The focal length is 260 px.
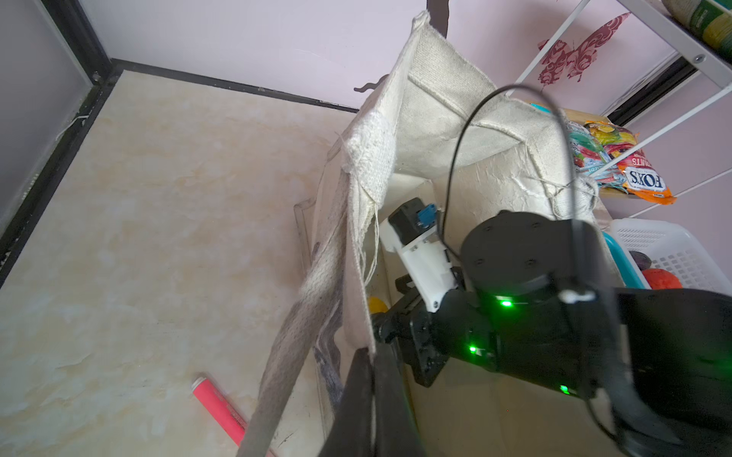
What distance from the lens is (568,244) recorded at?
0.469ft

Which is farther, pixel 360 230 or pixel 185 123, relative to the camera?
pixel 185 123

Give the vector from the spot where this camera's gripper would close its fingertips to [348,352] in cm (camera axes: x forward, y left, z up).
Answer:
(2.4, 0.9, -0.7)

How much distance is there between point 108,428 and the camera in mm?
245

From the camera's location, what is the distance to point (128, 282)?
30.3 centimetres

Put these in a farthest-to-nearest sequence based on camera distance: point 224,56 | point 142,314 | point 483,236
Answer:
point 224,56 > point 142,314 > point 483,236

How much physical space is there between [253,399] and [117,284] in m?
0.203

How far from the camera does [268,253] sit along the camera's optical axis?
0.369 metres

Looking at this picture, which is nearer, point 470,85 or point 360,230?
point 360,230

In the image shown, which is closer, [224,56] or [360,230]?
[360,230]

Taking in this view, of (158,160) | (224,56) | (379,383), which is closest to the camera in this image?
(379,383)

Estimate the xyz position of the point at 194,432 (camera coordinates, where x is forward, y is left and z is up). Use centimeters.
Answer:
(26.1, 17.8, -20.4)

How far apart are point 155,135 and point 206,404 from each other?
0.373m

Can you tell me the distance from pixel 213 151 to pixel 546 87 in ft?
2.517

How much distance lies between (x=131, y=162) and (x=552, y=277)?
0.515 meters

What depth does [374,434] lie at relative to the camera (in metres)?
0.060

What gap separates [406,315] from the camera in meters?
0.228

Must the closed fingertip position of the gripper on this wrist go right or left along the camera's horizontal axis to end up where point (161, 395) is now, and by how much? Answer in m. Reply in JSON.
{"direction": "left", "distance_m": 0.216}

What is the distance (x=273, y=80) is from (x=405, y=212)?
467 mm

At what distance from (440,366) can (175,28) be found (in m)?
0.623

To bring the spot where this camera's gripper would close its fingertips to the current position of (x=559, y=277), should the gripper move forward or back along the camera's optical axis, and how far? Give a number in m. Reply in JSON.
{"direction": "forward", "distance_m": 0.040}

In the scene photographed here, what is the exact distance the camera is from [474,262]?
166mm

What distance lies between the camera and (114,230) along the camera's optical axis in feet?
1.063

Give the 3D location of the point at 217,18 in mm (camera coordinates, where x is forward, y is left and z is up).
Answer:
(434, 258, 320)

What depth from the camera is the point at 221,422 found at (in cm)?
26.7

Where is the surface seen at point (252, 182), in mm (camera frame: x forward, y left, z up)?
(415, 189, 56)

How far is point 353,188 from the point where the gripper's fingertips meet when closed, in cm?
6.8
